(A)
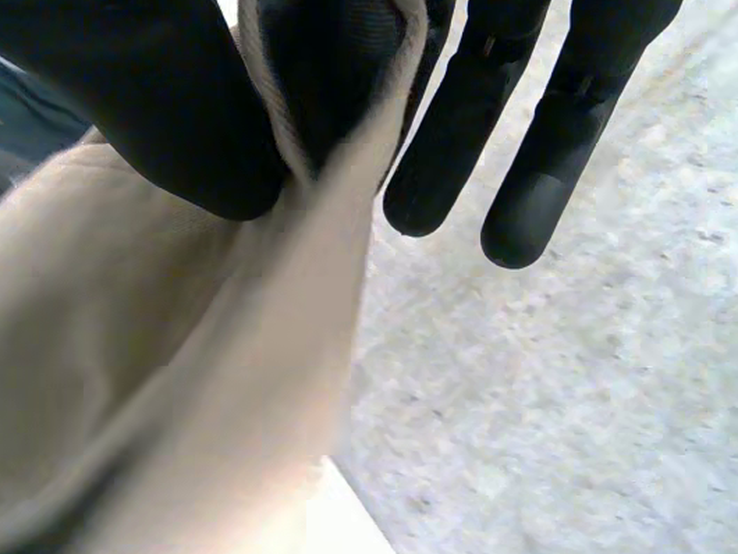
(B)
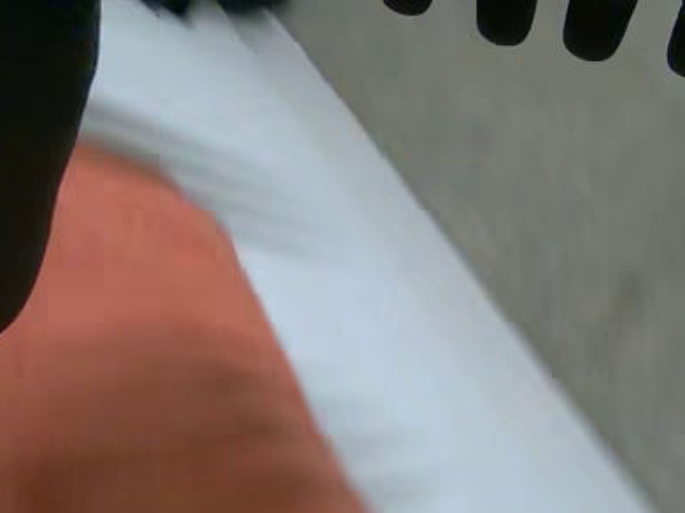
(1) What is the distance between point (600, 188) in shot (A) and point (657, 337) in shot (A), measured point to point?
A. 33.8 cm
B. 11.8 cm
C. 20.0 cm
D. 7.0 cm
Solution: C. 20.0 cm
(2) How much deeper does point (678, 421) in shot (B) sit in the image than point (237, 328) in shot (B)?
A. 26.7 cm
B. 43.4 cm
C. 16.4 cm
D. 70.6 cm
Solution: A. 26.7 cm
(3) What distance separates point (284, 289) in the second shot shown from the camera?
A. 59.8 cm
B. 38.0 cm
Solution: B. 38.0 cm
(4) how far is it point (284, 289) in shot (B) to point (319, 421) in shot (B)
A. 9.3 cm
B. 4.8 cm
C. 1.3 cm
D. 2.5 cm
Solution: A. 9.3 cm
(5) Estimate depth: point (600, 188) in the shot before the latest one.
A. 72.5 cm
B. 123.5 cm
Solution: A. 72.5 cm
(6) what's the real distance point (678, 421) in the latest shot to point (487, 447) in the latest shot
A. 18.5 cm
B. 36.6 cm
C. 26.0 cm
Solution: C. 26.0 cm
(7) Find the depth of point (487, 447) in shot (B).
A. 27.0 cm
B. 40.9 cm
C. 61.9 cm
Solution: B. 40.9 cm
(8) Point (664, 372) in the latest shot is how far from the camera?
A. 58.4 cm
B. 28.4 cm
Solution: A. 58.4 cm
